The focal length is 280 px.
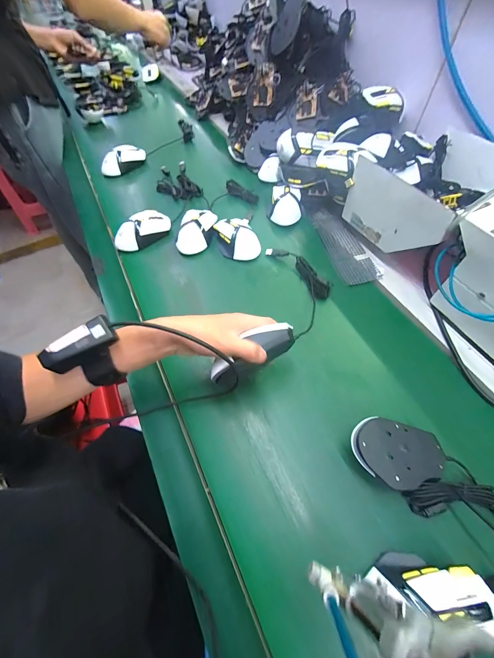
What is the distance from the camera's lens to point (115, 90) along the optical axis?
3.350 ft

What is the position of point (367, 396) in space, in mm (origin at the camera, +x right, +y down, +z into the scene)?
(182, 102, 423)

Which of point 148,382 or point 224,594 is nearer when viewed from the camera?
point 224,594

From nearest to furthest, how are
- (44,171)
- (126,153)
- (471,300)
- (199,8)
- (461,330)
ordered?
1. (471,300)
2. (461,330)
3. (126,153)
4. (44,171)
5. (199,8)

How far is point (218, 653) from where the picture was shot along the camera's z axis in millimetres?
294

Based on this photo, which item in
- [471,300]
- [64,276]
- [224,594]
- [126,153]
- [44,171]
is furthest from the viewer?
[64,276]

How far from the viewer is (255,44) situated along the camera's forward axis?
74.9 cm

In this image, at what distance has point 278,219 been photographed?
626mm

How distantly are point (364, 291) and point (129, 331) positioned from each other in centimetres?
41.4

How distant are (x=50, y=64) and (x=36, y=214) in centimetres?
94.7

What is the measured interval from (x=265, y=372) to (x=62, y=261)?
6.278ft

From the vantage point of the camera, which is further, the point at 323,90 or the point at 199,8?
the point at 199,8

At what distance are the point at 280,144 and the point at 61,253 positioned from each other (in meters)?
1.777

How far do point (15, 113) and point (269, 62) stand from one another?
65.9 centimetres

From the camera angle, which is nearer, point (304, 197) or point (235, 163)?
point (304, 197)

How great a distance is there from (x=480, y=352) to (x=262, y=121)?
74.2cm

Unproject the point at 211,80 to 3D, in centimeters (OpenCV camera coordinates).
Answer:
(-11.2, -78.3, 88.1)

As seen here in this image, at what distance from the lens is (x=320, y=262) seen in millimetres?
580

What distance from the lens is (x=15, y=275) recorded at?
70.95 inches

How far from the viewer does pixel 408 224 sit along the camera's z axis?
1.490 ft

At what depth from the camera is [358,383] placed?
433 millimetres

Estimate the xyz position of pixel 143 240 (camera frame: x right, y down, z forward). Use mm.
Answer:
(-219, -187, 591)

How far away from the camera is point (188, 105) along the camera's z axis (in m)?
1.005
